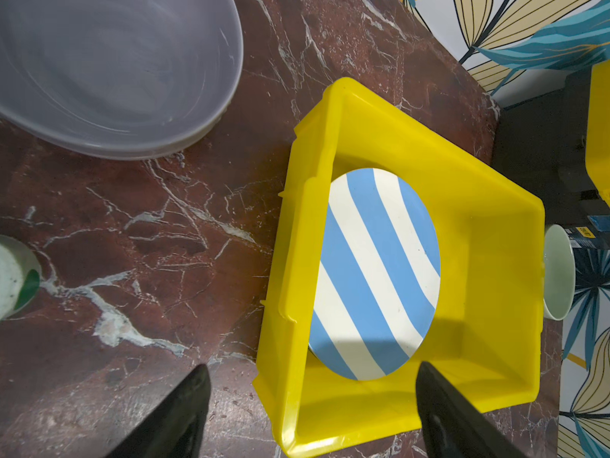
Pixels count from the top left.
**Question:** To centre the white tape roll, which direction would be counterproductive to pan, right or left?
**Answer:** right

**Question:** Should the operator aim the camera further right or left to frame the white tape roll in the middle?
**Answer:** left

